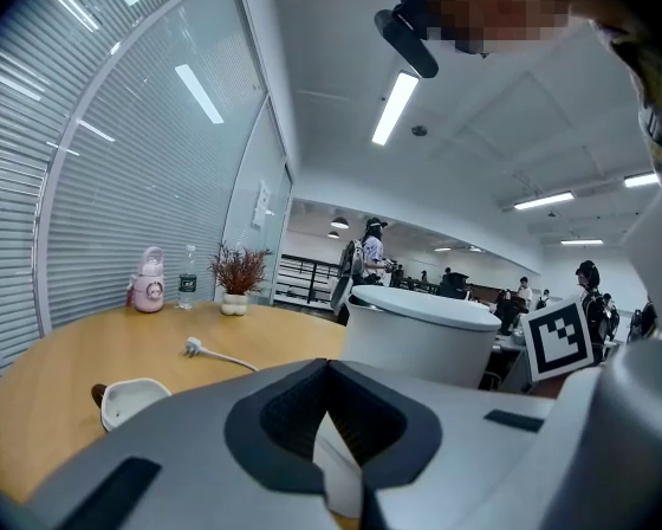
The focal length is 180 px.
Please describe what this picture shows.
A gripper's view over a wooden table with a few everyday items on it, in a bright room with glass walls and people in the background.
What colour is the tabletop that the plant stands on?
The tabletop is a light wood brown.
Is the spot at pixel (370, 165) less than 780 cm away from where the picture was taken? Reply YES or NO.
YES.
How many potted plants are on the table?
There is one potted plant on the table.
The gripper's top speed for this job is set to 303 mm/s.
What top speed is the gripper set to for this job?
303 mm/s
